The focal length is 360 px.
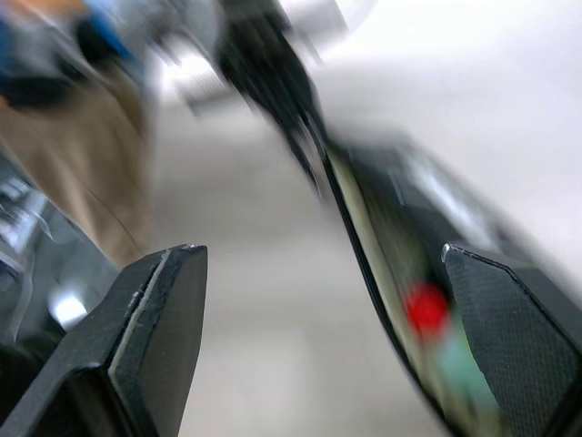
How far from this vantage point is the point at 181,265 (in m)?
0.07

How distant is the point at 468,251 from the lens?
89 mm

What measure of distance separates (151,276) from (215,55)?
20.2 centimetres

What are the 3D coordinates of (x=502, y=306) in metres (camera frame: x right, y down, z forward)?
(0.046, 0.018, 0.075)

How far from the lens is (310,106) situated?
0.21 meters

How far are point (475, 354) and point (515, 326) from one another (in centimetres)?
2.0

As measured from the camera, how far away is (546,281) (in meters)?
0.07

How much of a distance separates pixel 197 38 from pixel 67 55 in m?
0.17

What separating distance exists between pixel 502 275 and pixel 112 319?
76mm

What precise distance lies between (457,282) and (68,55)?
0.38 metres

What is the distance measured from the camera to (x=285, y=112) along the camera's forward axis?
0.21 m

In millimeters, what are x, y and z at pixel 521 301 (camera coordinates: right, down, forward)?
(46, 16, 69)

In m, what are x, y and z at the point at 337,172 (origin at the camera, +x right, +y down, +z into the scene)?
(0.027, -0.024, 0.186)

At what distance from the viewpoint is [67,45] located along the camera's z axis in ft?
1.04

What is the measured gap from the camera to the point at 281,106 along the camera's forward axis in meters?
0.22

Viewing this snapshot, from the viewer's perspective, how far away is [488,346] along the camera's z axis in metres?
0.08

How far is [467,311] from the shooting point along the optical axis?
0.296ft
